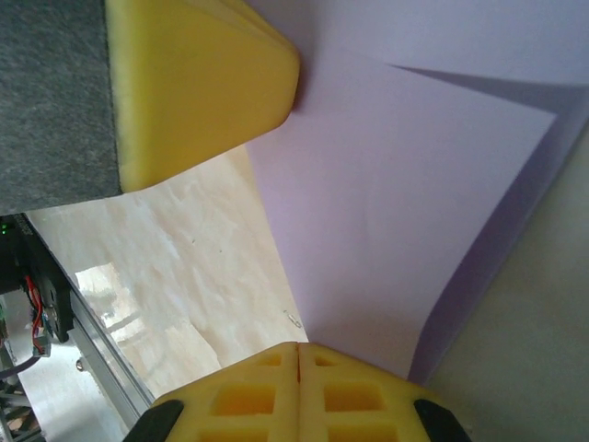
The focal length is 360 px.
the point at (412, 112) camera range	6.7 cm
viewer distance to the point at (212, 237)	12.4 cm
the point at (496, 312) depth value	6.5 cm
the point at (515, 331) camera depth	6.4 cm
